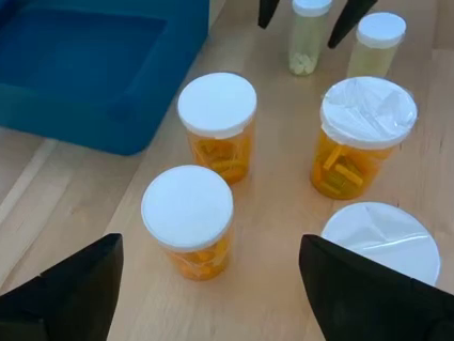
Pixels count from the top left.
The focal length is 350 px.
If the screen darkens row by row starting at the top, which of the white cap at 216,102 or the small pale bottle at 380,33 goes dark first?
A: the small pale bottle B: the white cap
A
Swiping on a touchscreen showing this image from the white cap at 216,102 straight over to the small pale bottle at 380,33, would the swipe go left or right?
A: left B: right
B
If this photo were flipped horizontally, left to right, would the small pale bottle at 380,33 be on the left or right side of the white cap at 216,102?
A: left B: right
A
